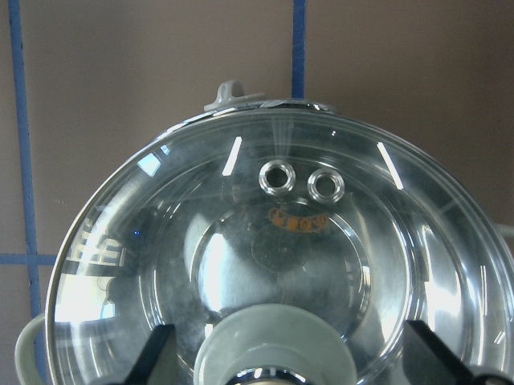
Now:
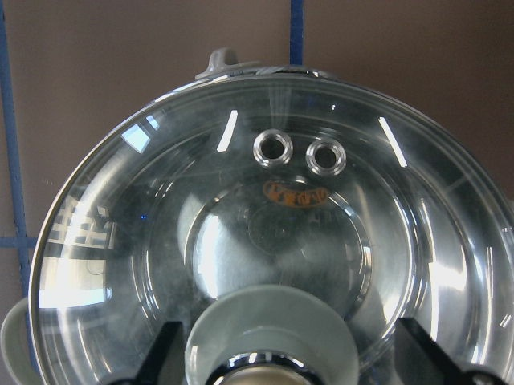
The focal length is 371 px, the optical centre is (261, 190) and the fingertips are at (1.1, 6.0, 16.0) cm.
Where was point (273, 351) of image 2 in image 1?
[277, 367]
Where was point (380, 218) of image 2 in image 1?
[378, 239]
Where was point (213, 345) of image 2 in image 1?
[220, 361]
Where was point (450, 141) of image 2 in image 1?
[440, 170]
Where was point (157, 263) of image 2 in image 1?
[164, 280]
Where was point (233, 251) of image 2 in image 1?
[237, 269]
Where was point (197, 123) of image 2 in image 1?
[207, 151]
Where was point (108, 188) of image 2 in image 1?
[122, 210]
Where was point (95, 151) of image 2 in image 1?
[112, 178]
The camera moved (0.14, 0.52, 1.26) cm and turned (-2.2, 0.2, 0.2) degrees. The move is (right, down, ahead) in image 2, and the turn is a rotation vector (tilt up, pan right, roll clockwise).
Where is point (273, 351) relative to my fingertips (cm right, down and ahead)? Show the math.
Match in image 1: (277, 367)
Lens distortion: small
Without the rotation = (277, 367) rotated by (2.2, -0.2, -0.2) degrees = (276, 350)
Parallax in x = 276 - 273 = 3 px, too small to triangulate
Estimated depth ~ 12.5 cm
Right of the camera = (x - centre x) * depth / focal length = (273 - 261) * 12.5 / 371 = 0.4 cm
Down from the camera = (y - centre y) * depth / focal length = (351 - 190) * 12.5 / 371 = 5.4 cm
Offset = (right, down, depth) - fingertips = (0.4, 5.4, 12.5) - (1.1, 6.0, 16.0) = (-0.7, -0.6, -3.5) cm
Would the fingertips close on that exact spot? maybe
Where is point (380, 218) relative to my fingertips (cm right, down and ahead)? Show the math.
Match in image 1: (378, 239)
Lens distortion: small
Without the rotation = (378, 239) rotated by (2.2, -0.2, -0.2) degrees = (376, 224)
Parallax in y = 224 - 218 = 6 px, too small to triangulate
Estimated depth ~ 23.8 cm
Right of the camera = (x - centre x) * depth / focal length = (380 - 261) * 23.8 / 371 = 7.6 cm
Down from the camera = (y - centre y) * depth / focal length = (218 - 190) * 23.8 / 371 = 1.8 cm
Offset = (right, down, depth) - fingertips = (7.6, 1.8, 23.8) - (1.1, 6.0, 16.0) = (6.5, -4.2, 7.8) cm
Would the fingertips close on that exact spot? no
